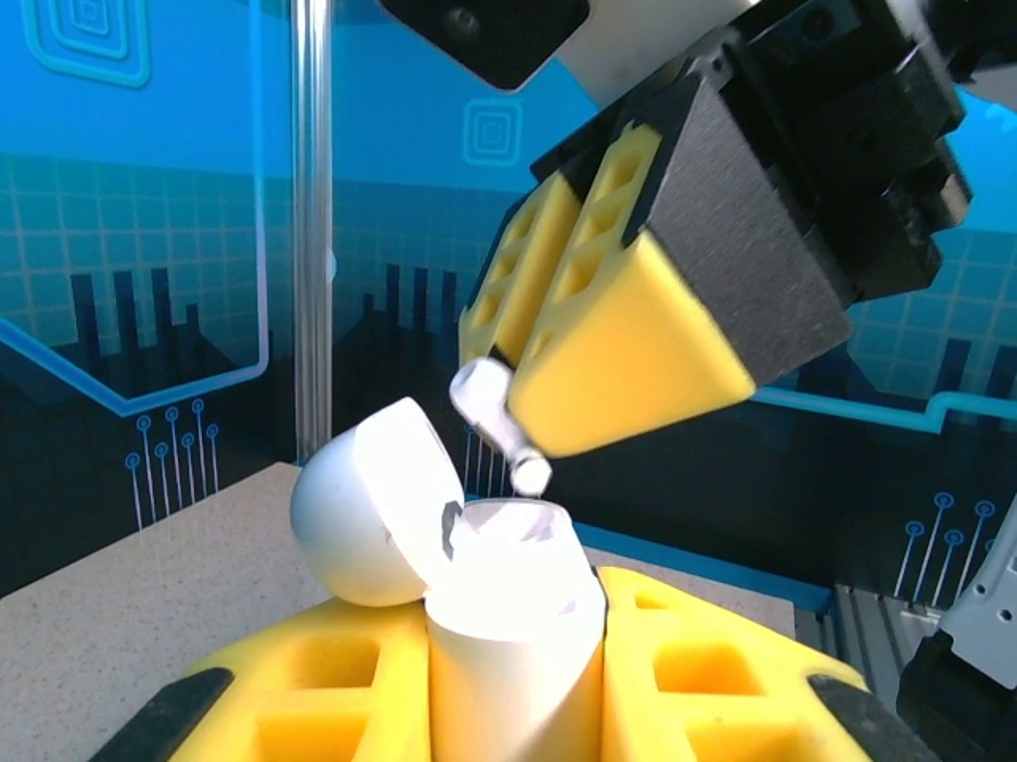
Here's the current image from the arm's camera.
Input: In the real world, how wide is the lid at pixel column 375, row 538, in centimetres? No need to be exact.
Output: 2 centimetres.
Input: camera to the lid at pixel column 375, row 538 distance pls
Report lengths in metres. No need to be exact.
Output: 0.07 metres.
